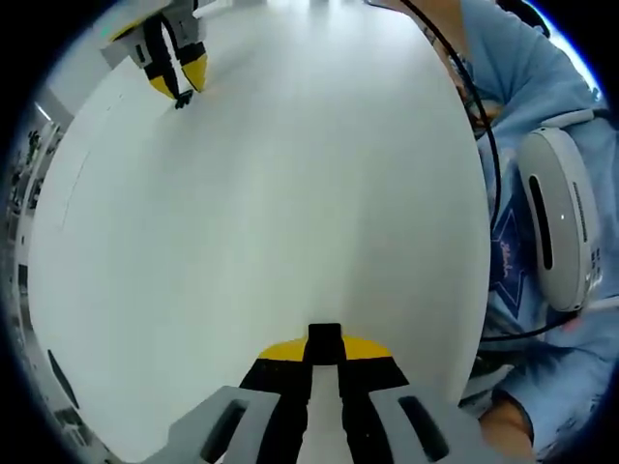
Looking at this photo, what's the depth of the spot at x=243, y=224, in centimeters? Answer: 13.5 cm
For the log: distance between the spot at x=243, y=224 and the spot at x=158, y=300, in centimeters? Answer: 9.5 cm
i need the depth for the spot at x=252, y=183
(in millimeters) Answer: 141 mm
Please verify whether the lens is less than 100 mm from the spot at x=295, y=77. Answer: No
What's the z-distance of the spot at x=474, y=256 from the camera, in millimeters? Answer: 142 mm
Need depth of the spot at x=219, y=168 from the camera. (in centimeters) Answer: 14.2 cm
